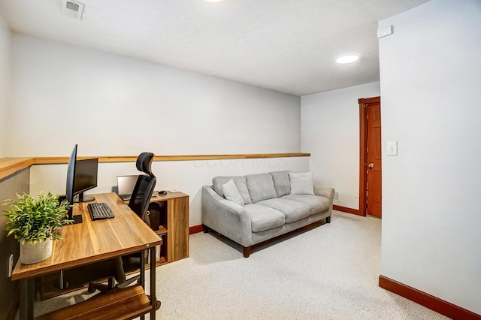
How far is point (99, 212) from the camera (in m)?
1.789
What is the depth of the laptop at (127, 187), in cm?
262.5
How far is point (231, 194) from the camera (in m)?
3.139
